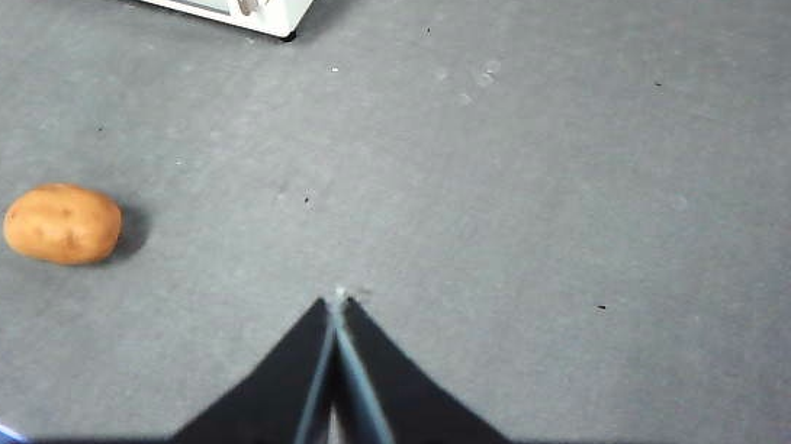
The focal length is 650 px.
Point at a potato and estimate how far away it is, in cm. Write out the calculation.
Pixel: (60, 224)
Edges: (7, 211), (118, 235)
Apparent span = sqrt((118 - 7)^2 + (235 - 211)^2) = 114 px
True span: about 8.8 cm
Distance from the camera = focal length * true span / apparent span = 650 * 8.8 / 114 = 50.2 cm
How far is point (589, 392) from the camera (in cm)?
46.1
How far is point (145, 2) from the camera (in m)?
0.72
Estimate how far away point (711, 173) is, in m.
0.56
